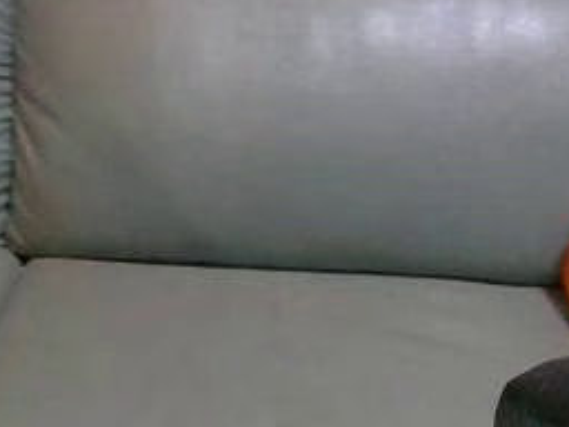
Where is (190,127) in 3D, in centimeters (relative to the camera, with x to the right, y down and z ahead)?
(-7.6, -6.7, 72.8)

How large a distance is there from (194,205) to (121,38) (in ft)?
0.47

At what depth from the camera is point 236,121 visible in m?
0.73

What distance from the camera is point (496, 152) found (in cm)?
75.9

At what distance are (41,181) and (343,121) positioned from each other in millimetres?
252

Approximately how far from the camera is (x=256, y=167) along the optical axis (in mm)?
737

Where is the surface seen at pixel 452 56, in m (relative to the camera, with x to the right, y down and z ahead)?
(0.127, -0.119, 0.756)

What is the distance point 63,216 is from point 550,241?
1.304 feet

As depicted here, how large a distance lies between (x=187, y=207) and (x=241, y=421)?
0.22m

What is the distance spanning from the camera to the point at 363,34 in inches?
29.44

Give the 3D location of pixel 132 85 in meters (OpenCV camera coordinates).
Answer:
(-0.122, -0.101, 0.727)

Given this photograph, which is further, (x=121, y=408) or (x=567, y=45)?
(x=567, y=45)

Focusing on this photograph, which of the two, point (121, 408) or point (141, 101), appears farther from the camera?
point (141, 101)

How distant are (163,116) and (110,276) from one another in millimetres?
137

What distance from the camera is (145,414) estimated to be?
0.58m

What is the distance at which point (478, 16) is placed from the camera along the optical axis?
30.04 inches

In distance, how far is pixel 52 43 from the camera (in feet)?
2.42

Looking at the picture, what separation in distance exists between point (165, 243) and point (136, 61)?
5.86 inches

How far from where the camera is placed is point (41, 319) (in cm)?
67.7

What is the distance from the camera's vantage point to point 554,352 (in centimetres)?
69.9
